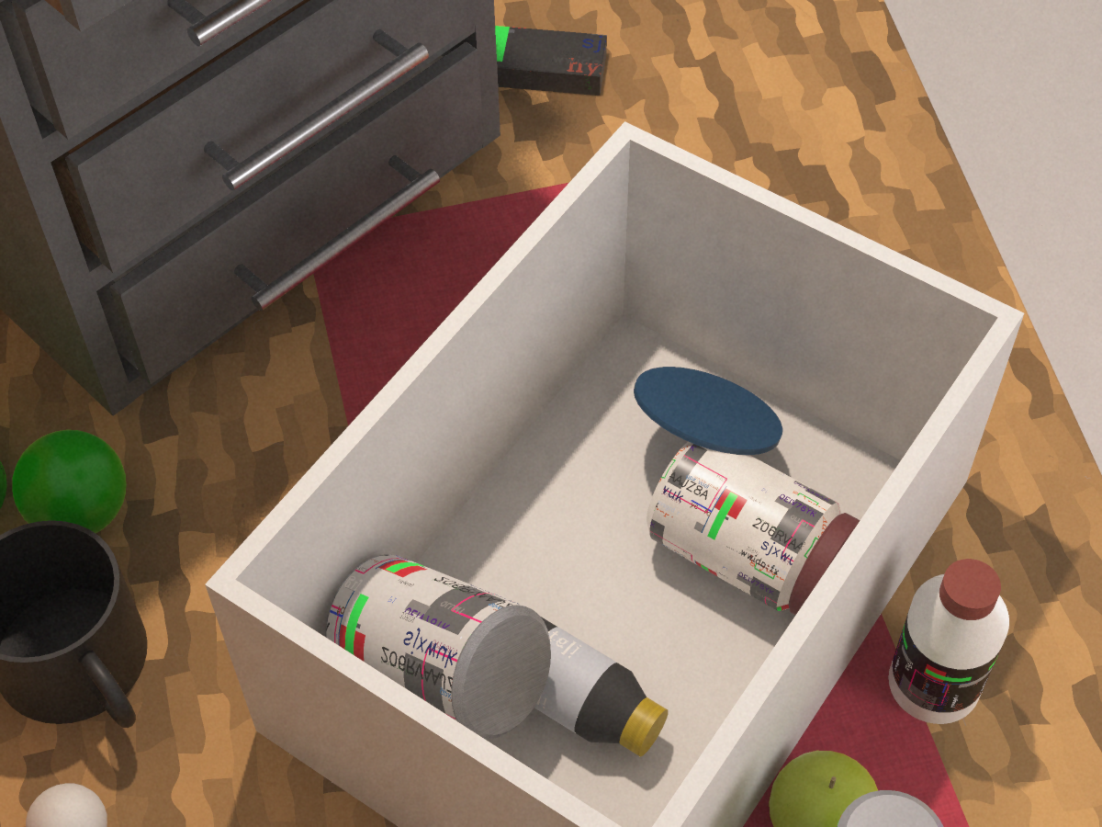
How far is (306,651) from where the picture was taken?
2.744 ft

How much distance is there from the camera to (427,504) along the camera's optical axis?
102.6 cm

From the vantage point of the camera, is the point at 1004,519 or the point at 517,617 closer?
the point at 517,617

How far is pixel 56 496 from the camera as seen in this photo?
1.021 metres

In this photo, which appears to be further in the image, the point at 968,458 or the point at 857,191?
the point at 857,191

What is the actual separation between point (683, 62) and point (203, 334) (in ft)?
1.407

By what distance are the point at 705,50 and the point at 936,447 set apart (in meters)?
0.508

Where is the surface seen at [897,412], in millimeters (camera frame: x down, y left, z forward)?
(-1, -212, 1061)

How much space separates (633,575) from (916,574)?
0.562 feet

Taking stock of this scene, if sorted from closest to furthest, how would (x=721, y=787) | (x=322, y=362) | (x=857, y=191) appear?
(x=721, y=787), (x=322, y=362), (x=857, y=191)

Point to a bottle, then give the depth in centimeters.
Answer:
(598, 696), 95.4 centimeters

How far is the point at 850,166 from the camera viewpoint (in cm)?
124.2

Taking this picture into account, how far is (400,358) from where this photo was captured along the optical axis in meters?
1.147

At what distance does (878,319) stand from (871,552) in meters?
0.179

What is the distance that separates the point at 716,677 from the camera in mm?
1009

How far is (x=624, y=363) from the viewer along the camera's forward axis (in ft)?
3.740

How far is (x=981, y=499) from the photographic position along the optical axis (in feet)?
3.546

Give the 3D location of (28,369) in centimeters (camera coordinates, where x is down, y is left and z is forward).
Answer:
(-2.9, 34.5, 114.6)
